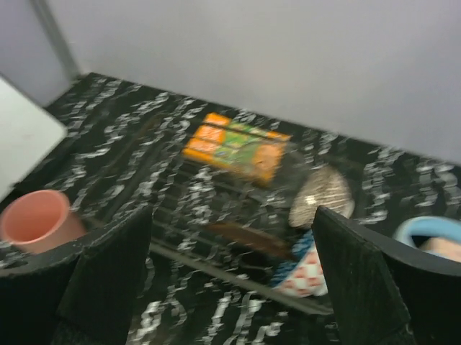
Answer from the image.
Input: Is the pink cup seen at (39,222) beyond where the jaws end up after a 3.7 inches advance along their pointing direction? Answer yes or no.
Output: yes
Input: Does the pink cup seen at (39,222) lie left or right of the jaws?
Output: left
